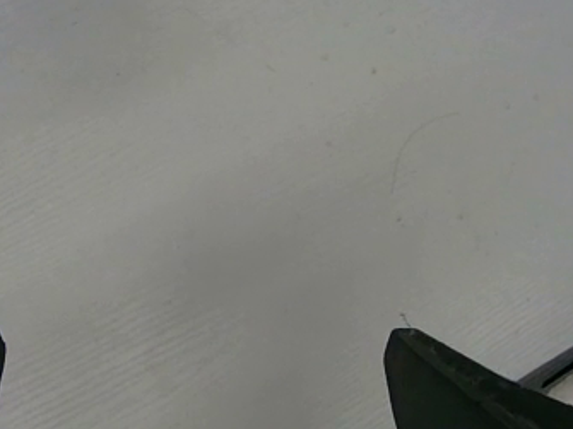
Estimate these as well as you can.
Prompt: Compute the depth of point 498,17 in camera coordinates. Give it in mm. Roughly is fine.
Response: 342

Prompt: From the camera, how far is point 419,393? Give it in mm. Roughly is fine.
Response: 129

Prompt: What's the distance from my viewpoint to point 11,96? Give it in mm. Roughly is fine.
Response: 266

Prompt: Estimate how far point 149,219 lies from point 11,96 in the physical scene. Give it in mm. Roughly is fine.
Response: 77

